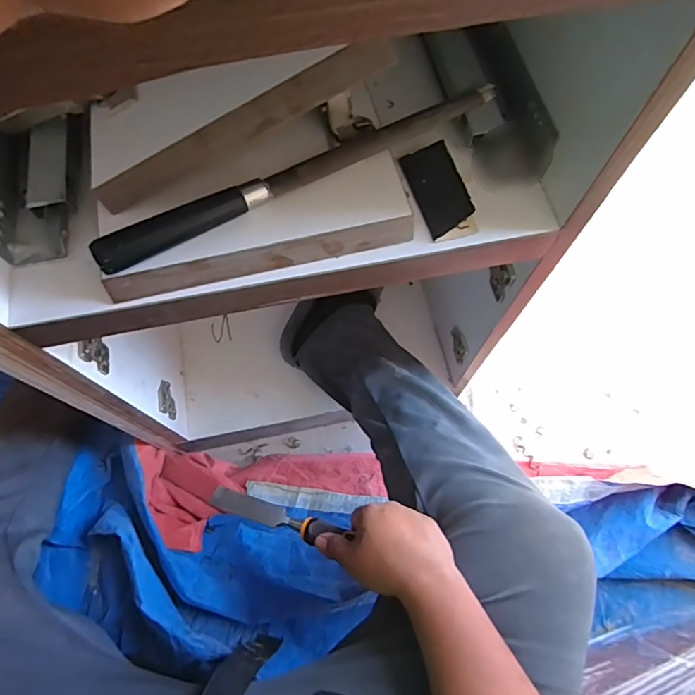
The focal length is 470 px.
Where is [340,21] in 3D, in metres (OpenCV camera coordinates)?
(-0.003, -0.130, 0.189)

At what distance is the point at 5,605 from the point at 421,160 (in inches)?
21.62

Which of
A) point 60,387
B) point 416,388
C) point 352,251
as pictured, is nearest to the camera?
point 352,251

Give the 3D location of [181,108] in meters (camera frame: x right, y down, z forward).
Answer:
(-0.122, -0.176, 0.349)

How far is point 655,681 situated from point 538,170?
467 millimetres

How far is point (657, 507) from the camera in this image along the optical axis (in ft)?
2.22

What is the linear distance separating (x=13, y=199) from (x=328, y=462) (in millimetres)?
535

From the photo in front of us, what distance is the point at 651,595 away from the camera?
2.270ft

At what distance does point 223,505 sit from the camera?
0.59 metres

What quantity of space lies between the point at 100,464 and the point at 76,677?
36.7cm

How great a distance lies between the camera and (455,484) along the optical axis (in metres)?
0.49

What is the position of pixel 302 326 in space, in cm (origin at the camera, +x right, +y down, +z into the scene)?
(-6.8, -3.1, 71.6)

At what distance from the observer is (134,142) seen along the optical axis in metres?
0.35

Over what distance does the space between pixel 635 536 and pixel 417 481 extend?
34.3cm

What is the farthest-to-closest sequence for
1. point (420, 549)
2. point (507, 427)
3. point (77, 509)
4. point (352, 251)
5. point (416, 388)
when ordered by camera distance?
1. point (507, 427)
2. point (77, 509)
3. point (416, 388)
4. point (420, 549)
5. point (352, 251)

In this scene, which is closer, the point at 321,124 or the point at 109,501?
the point at 321,124

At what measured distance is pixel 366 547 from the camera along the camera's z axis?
42.5 cm

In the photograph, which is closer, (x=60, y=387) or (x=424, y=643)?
(x=424, y=643)

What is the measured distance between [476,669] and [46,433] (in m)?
0.58

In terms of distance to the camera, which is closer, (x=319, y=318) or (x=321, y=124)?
(x=321, y=124)

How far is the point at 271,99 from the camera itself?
296mm

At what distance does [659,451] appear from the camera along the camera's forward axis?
78.2 centimetres

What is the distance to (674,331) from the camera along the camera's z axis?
0.96 metres
